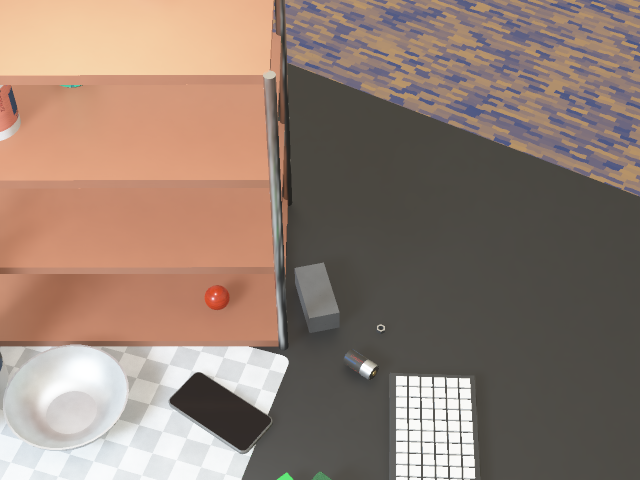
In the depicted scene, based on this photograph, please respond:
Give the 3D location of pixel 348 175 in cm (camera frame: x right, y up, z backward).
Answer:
(5.1, 11.5, -196.6)

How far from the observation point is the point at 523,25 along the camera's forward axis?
3.296m

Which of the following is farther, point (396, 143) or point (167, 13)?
point (396, 143)

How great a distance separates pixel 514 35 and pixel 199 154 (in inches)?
78.81

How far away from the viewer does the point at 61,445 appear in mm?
1586

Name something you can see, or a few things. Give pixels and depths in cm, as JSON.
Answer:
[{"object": "block", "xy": [317, 297], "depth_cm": 173.4}, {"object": "bowl", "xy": [65, 397], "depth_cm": 165.3}]

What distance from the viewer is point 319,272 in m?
1.768

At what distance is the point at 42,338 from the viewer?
1712mm

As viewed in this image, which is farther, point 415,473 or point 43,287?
point 43,287

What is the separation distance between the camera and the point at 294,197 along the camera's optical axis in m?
1.931

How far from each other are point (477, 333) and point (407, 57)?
1.616 meters

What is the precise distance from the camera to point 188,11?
4.551ft

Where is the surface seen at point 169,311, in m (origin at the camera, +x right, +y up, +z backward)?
(-0.239, -0.114, -1.745)

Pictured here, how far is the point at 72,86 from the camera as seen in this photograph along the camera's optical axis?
1.553 metres

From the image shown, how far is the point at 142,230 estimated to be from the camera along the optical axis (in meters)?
1.621

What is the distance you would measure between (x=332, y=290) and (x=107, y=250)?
14.41 inches

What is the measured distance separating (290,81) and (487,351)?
0.718 metres

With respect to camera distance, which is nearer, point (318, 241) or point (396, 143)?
point (318, 241)
